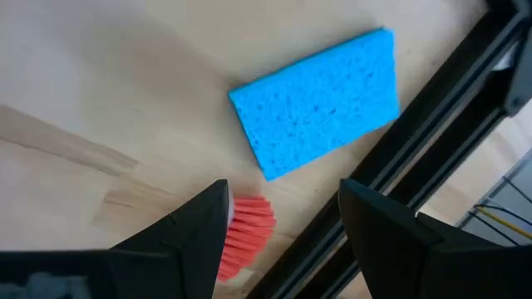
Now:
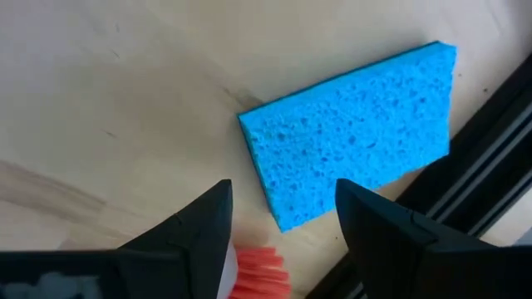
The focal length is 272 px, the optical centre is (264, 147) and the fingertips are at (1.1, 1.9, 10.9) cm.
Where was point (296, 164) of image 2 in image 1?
[273, 127]
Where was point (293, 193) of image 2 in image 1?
[273, 150]
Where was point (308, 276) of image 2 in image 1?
[294, 222]
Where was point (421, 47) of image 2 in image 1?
[366, 34]
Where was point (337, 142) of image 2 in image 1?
[303, 110]
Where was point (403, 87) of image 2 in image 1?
[353, 66]
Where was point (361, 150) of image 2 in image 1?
[324, 116]
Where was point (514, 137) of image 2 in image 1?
[455, 101]
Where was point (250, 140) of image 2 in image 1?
[237, 111]
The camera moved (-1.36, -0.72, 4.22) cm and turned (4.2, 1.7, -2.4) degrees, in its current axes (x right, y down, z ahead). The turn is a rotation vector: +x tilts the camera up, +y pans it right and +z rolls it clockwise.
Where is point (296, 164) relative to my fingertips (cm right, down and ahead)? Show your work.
Same point in image 1: (273, 127)
Lens distortion: small
Corrected for the turn = (273, 127) rotated by (-4.2, -1.7, 2.4) degrees = (265, 147)
Shift in x = 265 - 296 = -31 px
Pixels from centre = 265 - 264 = 1 px
Depth = (focal length * move right - pixels from centre * move ahead) / shift = (272 * (-1.36) - 1 * 4.22) / (-31) = (-369.92 - 4.22) / (-31) = -374.14 / (-31) = 12.1 cm
Right of the camera = (x - centre x) * depth / focal length = (296 - 264) * 12.1 / 272 = 1.4 cm
Down from the camera = (y - centre y) * depth / focal length = (164 - 147) * 12.1 / 272 = 0.8 cm
Offset = (right, down, depth) - fingertips = (1.4, 0.8, 12.1) - (1.1, 1.9, 10.9) = (0.3, -1.1, 1.2) cm
Between the fingers? maybe
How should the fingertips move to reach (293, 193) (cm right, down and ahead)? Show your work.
Same point in image 1: (273, 150)
Lens distortion: small
Corrected for the turn = (273, 150) rotated by (-4.2, -1.7, 2.4) degrees = (264, 170)
Shift in x = 264 - 293 = -29 px
Pixels from centre = 264 - 264 = 0 px
Depth = (focal length * move right - pixels from centre * move ahead) / shift = (272 * (-1.36) - 0 * 4.22) / (-29) = (-369.92 - 0) / (-29) = -369.92 / (-29) = 12.8 cm
Right of the camera = (x - centre x) * depth / focal length = (293 - 264) * 12.8 / 272 = 1.4 cm
Down from the camera = (y - centre y) * depth / focal length = (193 - 147) * 12.8 / 272 = 2.2 cm
Offset = (right, down, depth) - fingertips = (1.4, 2.2, 12.8) - (1.1, 1.9, 10.9) = (0.3, 0.3, 1.9) cm
Between the fingers? no
